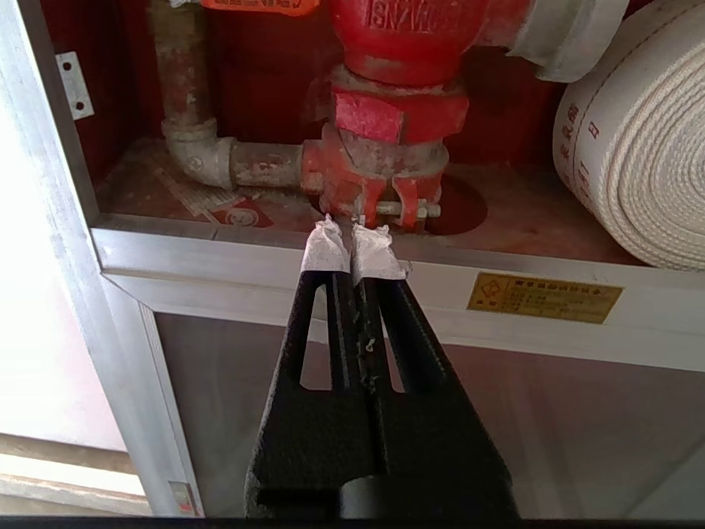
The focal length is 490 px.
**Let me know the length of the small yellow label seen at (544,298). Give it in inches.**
3.6 in

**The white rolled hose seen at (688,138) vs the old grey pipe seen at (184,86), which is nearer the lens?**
the white rolled hose

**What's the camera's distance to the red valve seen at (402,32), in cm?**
27.3 cm

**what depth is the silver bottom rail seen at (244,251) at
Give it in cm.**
33.4 cm

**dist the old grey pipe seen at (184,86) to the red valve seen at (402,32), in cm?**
15.7 cm

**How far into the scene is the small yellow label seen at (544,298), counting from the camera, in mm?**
325 mm

